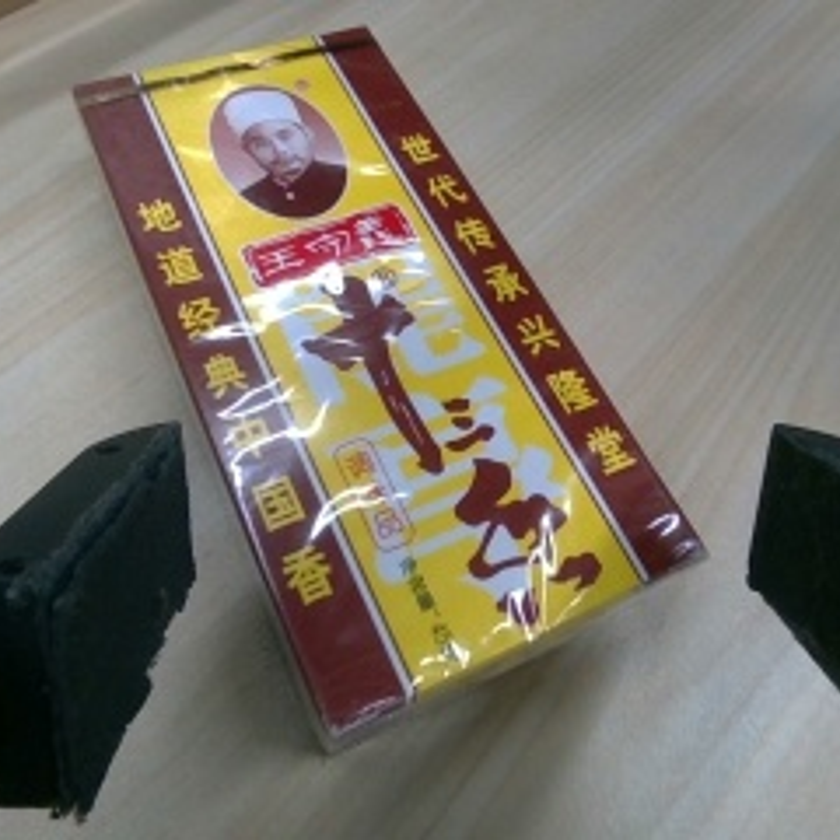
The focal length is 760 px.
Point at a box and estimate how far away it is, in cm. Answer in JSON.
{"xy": [453, 502], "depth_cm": 10.5}
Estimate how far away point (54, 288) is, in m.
0.143
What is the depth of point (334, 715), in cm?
9.1
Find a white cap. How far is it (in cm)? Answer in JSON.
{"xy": [260, 106], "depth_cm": 13.8}
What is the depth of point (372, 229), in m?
0.127
